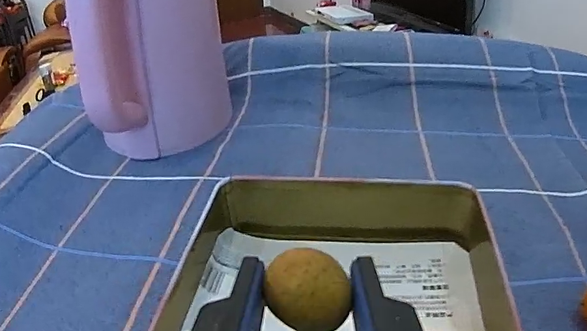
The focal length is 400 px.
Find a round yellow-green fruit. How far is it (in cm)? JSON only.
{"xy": [305, 283], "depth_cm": 10.3}
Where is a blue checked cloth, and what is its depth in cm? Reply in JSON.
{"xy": [51, 247], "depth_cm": 23.8}
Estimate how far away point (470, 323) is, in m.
0.184
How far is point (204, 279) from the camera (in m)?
0.204
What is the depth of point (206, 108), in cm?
35.5
